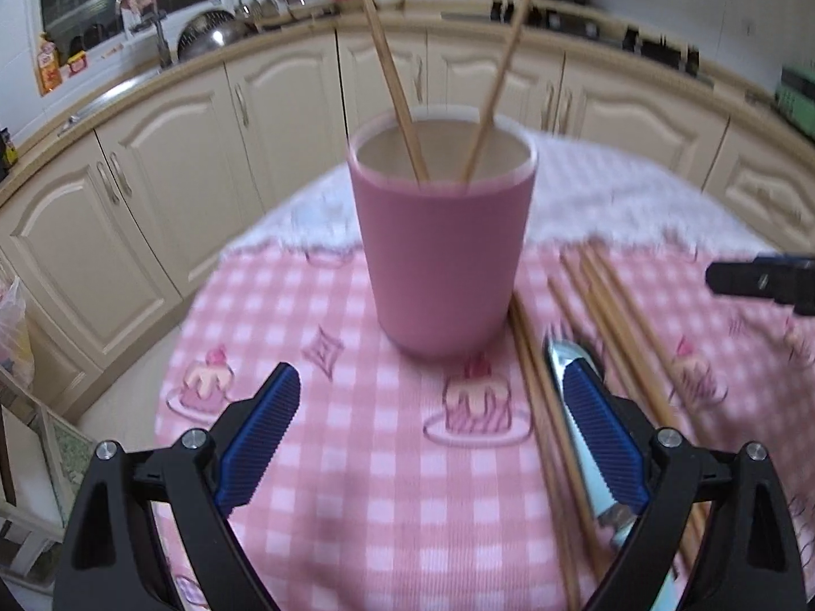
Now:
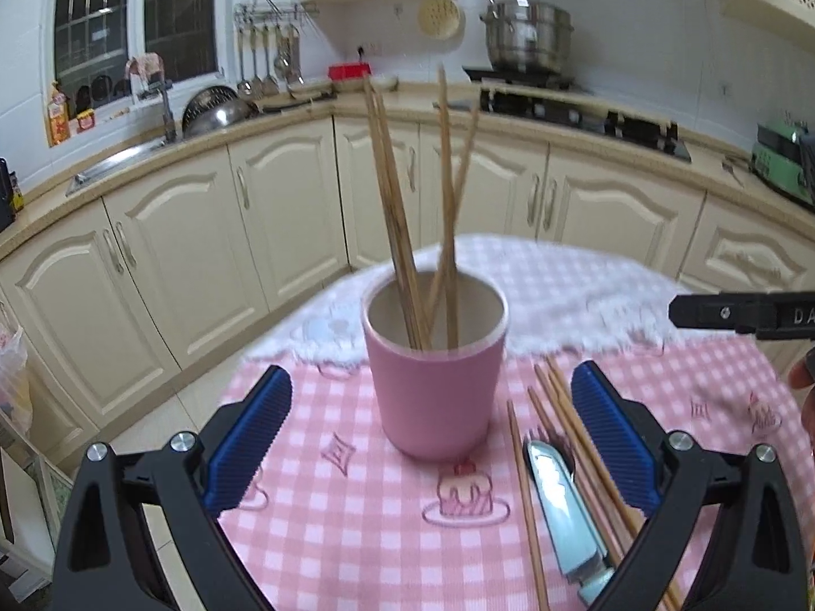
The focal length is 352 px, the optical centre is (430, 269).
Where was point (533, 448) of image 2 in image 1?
[557, 349]
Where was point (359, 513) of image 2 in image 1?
[345, 426]
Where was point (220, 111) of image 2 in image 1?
[217, 33]
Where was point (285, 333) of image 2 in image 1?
[272, 222]
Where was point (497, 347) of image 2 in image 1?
[523, 191]
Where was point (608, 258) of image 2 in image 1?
[632, 159]
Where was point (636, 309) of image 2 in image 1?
[665, 212]
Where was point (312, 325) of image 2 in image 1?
[301, 211]
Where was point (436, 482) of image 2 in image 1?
[441, 387]
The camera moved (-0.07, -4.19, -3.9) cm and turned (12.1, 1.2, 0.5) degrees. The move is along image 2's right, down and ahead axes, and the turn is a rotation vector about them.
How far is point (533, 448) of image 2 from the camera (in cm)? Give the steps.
Match in image 1: (557, 349)
Lens distortion: too large to triangulate
Depth ~ 21.0 cm
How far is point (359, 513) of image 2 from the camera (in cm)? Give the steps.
Match in image 1: (345, 426)
Lens distortion: too large to triangulate
Depth ~ 18.0 cm
